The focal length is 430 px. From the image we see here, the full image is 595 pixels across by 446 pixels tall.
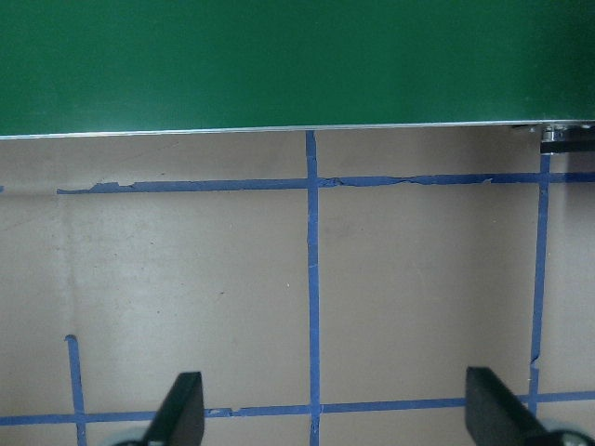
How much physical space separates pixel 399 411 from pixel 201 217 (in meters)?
0.30

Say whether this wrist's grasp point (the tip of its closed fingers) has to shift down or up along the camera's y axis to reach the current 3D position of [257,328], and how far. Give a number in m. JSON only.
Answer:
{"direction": "down", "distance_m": 0.050}

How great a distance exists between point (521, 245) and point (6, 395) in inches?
21.92

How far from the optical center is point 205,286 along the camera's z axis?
1.442ft

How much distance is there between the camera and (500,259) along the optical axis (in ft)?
1.47

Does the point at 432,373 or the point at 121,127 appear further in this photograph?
the point at 432,373

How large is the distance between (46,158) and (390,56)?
33.2 cm

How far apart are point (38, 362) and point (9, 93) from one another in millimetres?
270

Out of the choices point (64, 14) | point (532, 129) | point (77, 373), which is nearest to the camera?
point (64, 14)

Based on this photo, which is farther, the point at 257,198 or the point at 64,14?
the point at 257,198

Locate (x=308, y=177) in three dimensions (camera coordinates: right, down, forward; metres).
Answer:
(0.009, -0.047, 0.428)

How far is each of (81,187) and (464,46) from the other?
0.37m

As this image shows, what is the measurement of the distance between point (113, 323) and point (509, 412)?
411 mm

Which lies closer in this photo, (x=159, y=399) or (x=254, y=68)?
(x=254, y=68)

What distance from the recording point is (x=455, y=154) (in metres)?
0.43

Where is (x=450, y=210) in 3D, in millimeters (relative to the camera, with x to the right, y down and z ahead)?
(154, -14, 439)

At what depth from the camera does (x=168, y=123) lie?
34.5 centimetres

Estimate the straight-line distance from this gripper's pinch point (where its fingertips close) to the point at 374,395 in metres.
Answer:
0.34

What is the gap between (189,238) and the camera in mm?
432

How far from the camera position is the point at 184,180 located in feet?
1.39

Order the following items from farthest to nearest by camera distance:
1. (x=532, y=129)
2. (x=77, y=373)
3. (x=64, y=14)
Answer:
1. (x=77, y=373)
2. (x=532, y=129)
3. (x=64, y=14)

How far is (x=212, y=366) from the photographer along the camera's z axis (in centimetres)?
45.1

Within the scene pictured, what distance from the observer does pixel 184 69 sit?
1.128 feet

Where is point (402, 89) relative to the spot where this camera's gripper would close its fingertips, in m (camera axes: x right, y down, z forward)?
(0.072, -0.167, 0.190)

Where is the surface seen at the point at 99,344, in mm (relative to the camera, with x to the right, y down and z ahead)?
(-204, 123, 443)

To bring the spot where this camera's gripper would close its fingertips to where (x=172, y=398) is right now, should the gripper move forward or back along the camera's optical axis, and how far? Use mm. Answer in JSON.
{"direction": "back", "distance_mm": 34}

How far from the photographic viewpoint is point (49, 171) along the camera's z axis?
41.7cm
